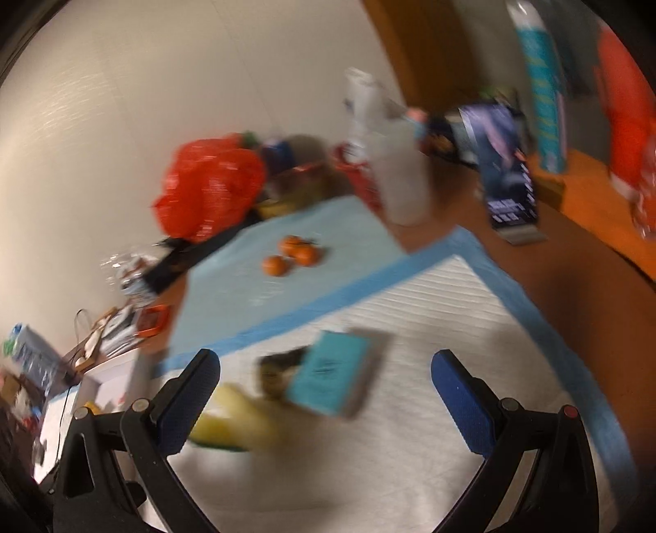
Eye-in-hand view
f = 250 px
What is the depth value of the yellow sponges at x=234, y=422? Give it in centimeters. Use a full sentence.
The yellow sponges at x=234, y=422 lies at roughly 15.1 cm from the camera.

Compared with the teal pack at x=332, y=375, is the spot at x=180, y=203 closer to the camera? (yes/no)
no

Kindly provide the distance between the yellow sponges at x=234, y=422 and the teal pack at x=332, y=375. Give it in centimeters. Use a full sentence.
The Euclidean distance from the yellow sponges at x=234, y=422 to the teal pack at x=332, y=375 measures 8.4 cm.

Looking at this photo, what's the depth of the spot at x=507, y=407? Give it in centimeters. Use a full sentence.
Looking through the camera, the spot at x=507, y=407 is about 6.0 cm away.

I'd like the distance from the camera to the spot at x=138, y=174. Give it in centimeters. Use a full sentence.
The depth of the spot at x=138, y=174 is 57.6 cm.

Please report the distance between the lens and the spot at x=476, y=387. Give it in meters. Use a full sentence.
From the lens, the spot at x=476, y=387 is about 0.074 m away.

